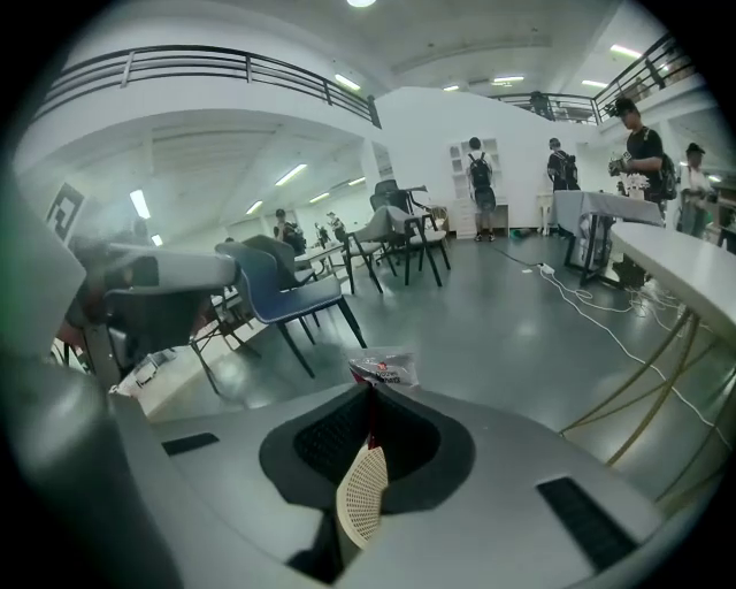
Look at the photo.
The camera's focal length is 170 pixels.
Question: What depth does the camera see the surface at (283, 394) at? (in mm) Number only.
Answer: 867

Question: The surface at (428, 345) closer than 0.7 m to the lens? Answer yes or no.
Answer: no

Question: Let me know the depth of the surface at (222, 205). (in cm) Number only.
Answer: 381.6

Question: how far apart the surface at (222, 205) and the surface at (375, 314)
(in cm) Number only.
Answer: 569.2

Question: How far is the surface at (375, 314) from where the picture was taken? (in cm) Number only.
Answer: 143.7

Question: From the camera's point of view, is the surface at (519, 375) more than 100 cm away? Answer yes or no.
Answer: no

